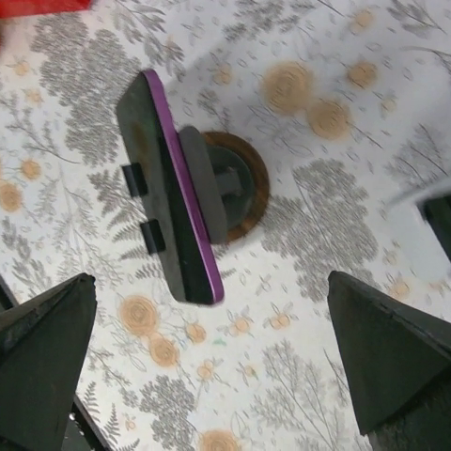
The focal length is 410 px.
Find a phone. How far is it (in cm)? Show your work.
Location: (149, 135)
Opposite edges: (133, 79), (200, 304)
Size in pixels = sqrt((200 - 133)**2 + (304 - 79)**2) = 235 px
Physical size ~ 14.3 cm
Depth = focal length * physical size / size in pixels = 410 * 14.3 / 235 = 24.9 cm
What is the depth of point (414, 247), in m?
0.30
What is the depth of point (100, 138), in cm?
36.4
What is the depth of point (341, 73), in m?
0.30
